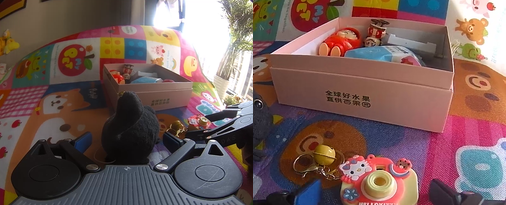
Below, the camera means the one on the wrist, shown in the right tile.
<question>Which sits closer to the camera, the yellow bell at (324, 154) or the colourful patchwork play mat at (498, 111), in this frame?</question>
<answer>Closer: the yellow bell</answer>
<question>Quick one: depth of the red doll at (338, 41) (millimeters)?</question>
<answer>It's about 306 mm away.</answer>
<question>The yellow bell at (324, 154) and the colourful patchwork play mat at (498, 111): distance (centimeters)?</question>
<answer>About 21.3 cm, straight-line.</answer>
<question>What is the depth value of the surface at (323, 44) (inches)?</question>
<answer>Looks like 11.6 in.</answer>
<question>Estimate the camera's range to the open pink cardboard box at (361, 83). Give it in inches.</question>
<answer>Depth: 7.7 in.</answer>
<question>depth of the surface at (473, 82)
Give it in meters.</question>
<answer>Around 0.294 m.</answer>
